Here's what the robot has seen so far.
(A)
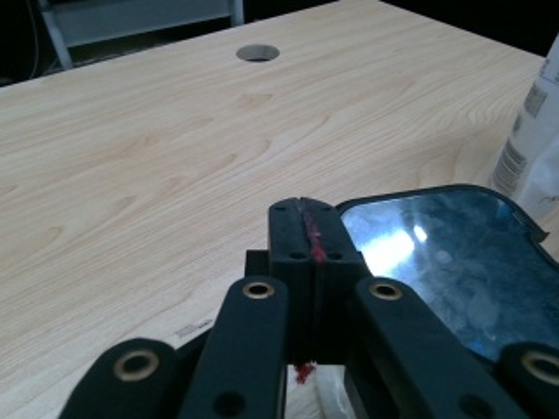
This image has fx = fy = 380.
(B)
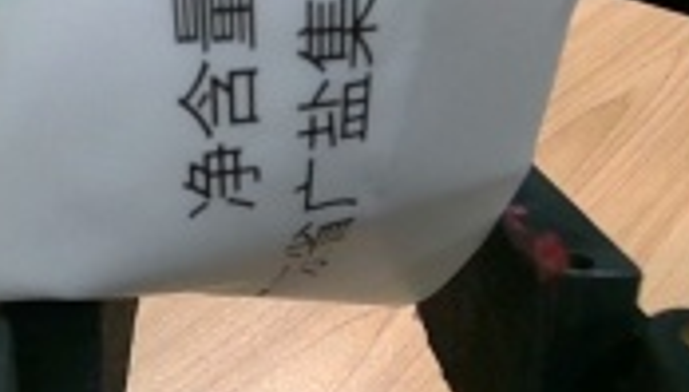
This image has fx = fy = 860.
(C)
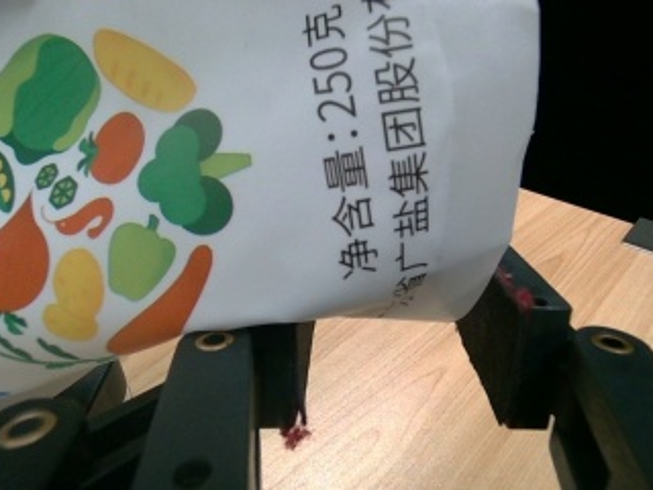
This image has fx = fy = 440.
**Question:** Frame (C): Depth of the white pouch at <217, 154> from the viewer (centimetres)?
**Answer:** ~5.9 cm.

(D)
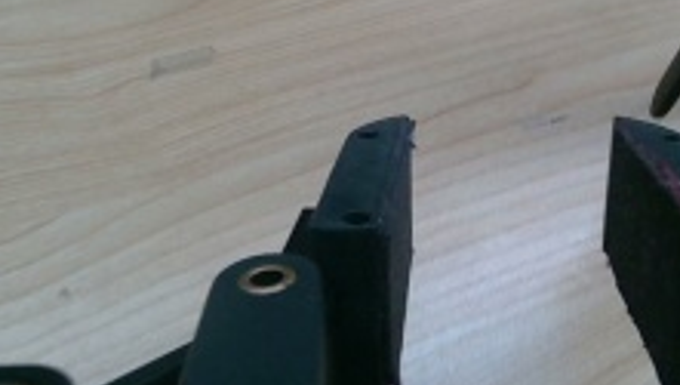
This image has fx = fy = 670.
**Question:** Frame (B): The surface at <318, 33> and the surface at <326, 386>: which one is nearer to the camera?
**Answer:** The surface at <318, 33>.

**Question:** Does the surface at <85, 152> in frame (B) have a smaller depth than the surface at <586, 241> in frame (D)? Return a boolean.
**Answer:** True

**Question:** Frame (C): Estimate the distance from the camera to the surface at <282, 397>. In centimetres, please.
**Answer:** ~7.3 cm.

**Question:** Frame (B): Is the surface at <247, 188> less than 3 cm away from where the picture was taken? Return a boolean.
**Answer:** False

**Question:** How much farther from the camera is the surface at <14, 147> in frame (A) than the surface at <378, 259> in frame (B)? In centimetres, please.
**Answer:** 22.9 cm.

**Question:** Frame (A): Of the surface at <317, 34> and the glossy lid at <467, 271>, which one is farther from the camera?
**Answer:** The surface at <317, 34>.

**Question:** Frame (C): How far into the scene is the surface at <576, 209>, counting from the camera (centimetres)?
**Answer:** ~35.4 cm.

